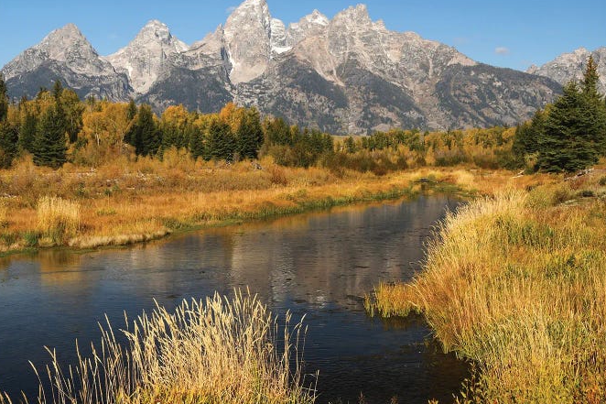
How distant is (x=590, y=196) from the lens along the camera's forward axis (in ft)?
97.7

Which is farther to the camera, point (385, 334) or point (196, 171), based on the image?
point (196, 171)

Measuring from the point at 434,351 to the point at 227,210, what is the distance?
2864cm

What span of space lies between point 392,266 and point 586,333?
13957mm

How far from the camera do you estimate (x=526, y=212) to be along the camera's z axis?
2298 centimetres

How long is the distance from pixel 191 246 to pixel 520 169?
217ft

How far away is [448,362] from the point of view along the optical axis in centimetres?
1174

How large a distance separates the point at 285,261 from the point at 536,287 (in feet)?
44.1

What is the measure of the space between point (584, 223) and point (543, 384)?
1463 centimetres

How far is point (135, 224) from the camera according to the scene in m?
30.7

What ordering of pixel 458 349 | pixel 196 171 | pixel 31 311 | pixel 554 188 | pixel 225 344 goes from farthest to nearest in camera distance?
pixel 196 171
pixel 554 188
pixel 31 311
pixel 458 349
pixel 225 344

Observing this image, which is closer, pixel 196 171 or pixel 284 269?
pixel 284 269

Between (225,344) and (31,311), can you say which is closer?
(225,344)

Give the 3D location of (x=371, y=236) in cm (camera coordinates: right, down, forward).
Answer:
(395, 202, 3056)

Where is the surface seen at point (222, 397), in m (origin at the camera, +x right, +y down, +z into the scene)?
(-1.06, 2.58, 6.91)

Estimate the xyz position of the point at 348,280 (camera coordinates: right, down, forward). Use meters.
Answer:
(1.72, 3.00, 20.05)

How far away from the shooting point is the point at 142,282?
19719mm

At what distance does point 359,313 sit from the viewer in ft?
51.9

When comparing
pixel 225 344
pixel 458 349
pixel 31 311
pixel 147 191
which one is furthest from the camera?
pixel 147 191

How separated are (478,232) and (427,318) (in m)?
5.31

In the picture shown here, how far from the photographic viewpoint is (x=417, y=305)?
15.4 meters

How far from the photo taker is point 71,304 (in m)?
16.8

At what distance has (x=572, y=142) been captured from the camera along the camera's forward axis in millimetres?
49364
